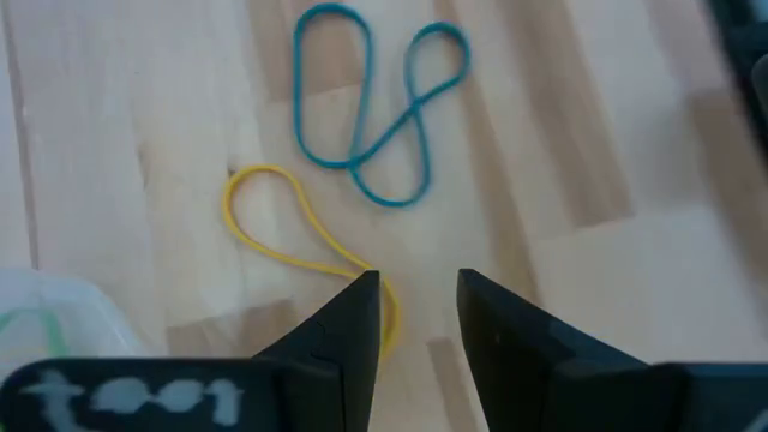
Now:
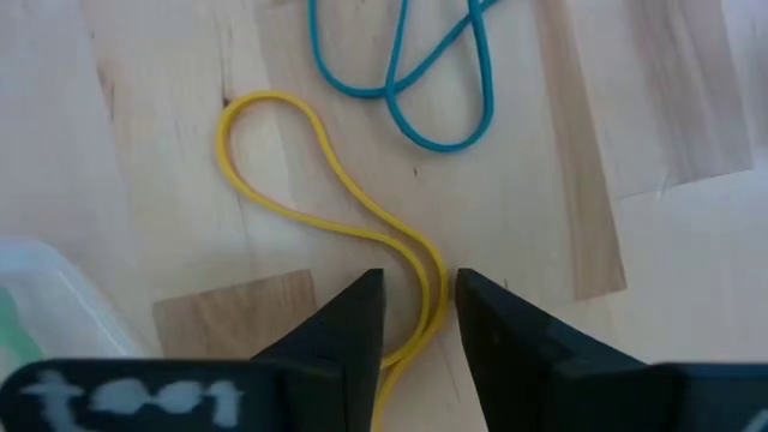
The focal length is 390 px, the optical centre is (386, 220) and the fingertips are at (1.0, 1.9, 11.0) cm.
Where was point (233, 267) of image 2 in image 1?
[231, 299]
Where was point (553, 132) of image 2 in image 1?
[476, 192]
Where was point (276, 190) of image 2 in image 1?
[267, 239]
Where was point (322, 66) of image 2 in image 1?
[303, 146]
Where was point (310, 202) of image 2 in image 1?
[292, 248]
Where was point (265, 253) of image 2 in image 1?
[257, 288]
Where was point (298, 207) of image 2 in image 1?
[283, 251]
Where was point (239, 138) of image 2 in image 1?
[240, 200]
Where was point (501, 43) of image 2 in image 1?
[435, 129]
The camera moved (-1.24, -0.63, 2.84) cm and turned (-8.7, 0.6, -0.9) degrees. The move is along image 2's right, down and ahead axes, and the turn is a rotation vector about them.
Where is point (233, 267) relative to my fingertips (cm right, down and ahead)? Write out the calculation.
Match in image 1: (231, 299)
Lens distortion: small
With the camera's turn undone = (231, 299) rotated by (8.7, -0.6, 0.9) degrees = (228, 237)
Shift in y = 237 - 267 = -30 px
Pixels from centre = 237 - 220 = 17 px
Depth = (focal length * move down - pixels from centre * move ahead) / shift = (390 * (-0.63) - 17 * 2.84) / (-30) = (-245.7 - 48.28) / (-30) = -293.98 / (-30) = 9.8 cm
Right of the camera = (x - centre x) * depth / focal length = (233 - 386) * 9.8 / 390 = -3.8 cm
Down from the camera = (y - centre y) * depth / focal length = (267 - 220) * 9.8 / 390 = 1.2 cm
From the fingertips = (right, down, depth) - fingertips = (-3.8, 1.2, 9.8) - (1.0, 1.9, 11.0) = (-4.8, -0.7, -1.2) cm
Is that point where the fingertips would close? maybe
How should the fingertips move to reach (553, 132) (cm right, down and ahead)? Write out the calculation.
Match in image 1: (476, 192)
Lens distortion: small
With the camera's turn undone = (476, 192) rotated by (8.7, -0.6, 0.9) degrees = (475, 133)
Shift in x = 475 - 553 = -78 px
Pixels from centre = 475 - 386 = 89 px
Depth = (focal length * move right - pixels from centre * move ahead) / shift = (390 * (-1.24) - 89 * 2.84) / (-78) = (-483.6 - 252.76) / (-78) = -736.36 / (-78) = 9.4 cm
Right of the camera = (x - centre x) * depth / focal length = (553 - 386) * 9.4 / 390 = 4.0 cm
Down from the camera = (y - centre y) * depth / focal length = (132 - 220) * 9.4 / 390 = -2.1 cm
From the fingertips = (right, down, depth) - fingertips = (4.0, -2.1, 9.4) - (1.0, 1.9, 11.0) = (3.0, -4.0, -1.6) cm
Is that point where the fingertips would close? no
